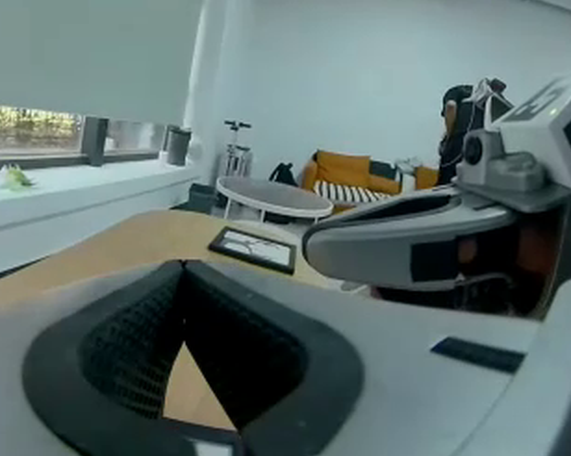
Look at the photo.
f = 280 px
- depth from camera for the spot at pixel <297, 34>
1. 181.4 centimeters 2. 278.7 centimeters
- 2. 278.7 centimeters
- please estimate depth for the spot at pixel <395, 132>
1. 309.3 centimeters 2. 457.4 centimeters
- 1. 309.3 centimeters
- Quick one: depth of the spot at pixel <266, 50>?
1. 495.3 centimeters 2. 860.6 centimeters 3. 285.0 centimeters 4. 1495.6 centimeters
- 3. 285.0 centimeters
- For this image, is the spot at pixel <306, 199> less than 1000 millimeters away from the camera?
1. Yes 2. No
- 2. No
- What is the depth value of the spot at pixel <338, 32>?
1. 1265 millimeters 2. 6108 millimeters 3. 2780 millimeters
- 3. 2780 millimeters
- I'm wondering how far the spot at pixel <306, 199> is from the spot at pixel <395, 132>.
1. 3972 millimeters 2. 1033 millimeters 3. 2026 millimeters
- 3. 2026 millimeters
